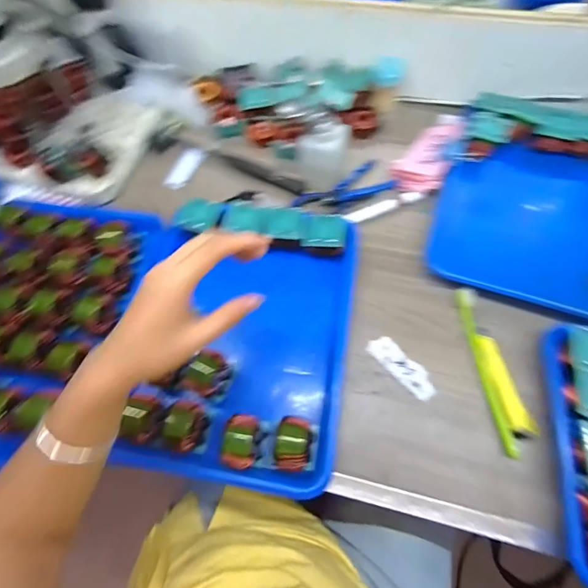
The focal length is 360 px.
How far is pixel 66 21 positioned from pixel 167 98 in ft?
0.538

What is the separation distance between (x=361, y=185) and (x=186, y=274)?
1.214 ft

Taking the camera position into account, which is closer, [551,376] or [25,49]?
[551,376]

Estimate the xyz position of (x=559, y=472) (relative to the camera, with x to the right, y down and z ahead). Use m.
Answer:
(0.257, 0.172, 0.349)

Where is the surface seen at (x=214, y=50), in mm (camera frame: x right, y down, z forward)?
(-136, -418, 613)

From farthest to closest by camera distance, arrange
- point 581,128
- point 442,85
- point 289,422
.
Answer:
point 442,85
point 581,128
point 289,422

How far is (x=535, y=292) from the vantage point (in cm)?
54.0

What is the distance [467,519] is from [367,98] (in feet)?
1.880

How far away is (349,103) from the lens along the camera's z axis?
545 mm

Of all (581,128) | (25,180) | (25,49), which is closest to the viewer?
(25,49)

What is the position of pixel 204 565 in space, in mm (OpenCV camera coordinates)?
(-91, 276, 366)

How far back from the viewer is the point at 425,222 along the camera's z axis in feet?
1.634

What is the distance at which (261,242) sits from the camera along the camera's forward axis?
10.03 inches

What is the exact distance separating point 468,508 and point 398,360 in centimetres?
15.5

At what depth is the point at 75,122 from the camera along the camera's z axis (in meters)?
0.589

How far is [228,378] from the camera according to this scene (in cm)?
40.5

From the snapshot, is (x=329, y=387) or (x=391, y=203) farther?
(x=391, y=203)

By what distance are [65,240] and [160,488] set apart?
0.361 meters

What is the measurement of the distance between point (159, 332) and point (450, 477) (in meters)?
0.327

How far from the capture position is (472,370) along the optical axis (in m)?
0.408

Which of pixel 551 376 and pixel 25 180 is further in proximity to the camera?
pixel 25 180

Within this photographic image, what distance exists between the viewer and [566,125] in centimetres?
49.2

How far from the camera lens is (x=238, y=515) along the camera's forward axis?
45.1cm
